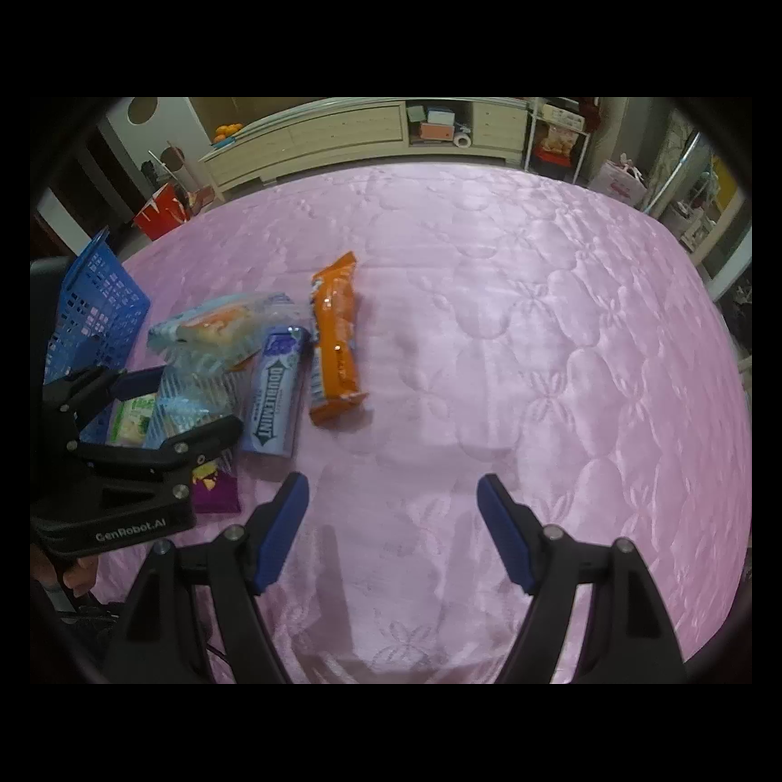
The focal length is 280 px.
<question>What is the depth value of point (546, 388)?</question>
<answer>0.145 metres.</answer>
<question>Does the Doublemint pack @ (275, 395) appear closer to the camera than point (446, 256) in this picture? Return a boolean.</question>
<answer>True</answer>
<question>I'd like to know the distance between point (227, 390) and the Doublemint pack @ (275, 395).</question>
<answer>0.034 metres.</answer>
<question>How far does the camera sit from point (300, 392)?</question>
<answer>0.158 metres.</answer>
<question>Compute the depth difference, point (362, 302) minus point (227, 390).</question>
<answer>0.034 metres.</answer>
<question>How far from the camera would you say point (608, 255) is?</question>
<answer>0.174 metres.</answer>
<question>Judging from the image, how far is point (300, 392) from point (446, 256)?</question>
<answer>0.143 metres.</answer>
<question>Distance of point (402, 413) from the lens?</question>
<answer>0.152 metres.</answer>
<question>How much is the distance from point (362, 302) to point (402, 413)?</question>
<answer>0.082 metres.</answer>
